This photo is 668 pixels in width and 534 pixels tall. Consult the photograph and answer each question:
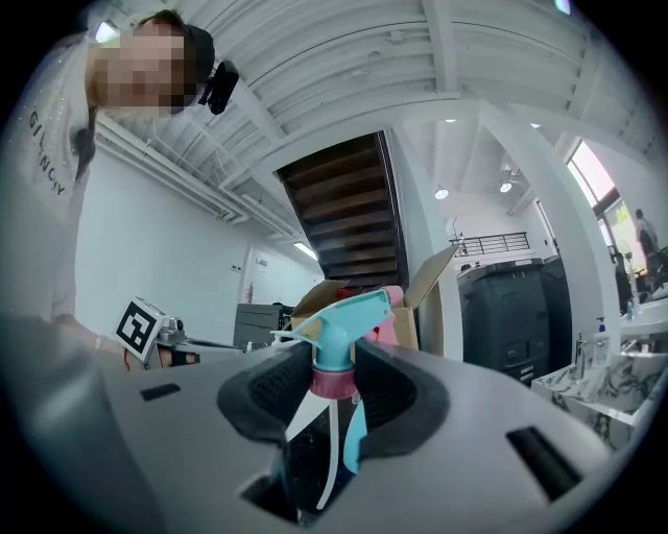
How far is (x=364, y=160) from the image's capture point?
1.50 m

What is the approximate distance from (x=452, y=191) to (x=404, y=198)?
5008 mm

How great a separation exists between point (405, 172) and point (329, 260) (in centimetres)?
169.1

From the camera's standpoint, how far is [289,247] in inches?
147.53

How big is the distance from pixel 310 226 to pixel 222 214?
145.8 centimetres

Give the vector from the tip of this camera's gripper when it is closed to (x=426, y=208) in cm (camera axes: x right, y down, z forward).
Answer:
(54.4, -38.5, 69.2)

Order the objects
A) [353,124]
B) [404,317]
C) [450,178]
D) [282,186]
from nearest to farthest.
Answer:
[404,317] → [353,124] → [282,186] → [450,178]

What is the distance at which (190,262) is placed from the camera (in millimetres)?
1774

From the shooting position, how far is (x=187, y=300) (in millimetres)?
1674

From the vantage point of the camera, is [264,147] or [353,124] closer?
[353,124]

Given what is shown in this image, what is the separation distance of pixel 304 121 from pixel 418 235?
1576 mm

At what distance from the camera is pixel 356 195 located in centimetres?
183.0

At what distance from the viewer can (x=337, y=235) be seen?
2.23 meters

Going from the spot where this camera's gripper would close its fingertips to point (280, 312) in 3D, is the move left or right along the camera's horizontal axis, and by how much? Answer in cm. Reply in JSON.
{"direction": "left", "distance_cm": 34.9}

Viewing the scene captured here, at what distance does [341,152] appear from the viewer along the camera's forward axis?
152.5 centimetres

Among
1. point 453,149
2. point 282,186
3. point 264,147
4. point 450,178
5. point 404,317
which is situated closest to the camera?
point 404,317

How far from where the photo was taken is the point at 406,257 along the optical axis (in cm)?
231.5

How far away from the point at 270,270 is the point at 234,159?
2186 millimetres

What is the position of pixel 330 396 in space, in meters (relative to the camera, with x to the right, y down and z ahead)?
(-0.002, 0.087, 0.087)

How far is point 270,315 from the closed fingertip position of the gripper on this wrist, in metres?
1.06

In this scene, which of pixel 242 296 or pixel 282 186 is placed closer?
pixel 282 186

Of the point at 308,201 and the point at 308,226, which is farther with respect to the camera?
the point at 308,226

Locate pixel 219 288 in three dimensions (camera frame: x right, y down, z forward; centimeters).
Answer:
(-176.7, 35.5, 214.6)

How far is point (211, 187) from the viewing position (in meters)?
1.88

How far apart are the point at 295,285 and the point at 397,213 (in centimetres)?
283.4

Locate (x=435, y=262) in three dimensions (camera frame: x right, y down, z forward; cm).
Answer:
(42.9, -1.4, 58.9)

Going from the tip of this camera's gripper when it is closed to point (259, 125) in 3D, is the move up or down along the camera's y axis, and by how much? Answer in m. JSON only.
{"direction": "up", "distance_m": 1.386}
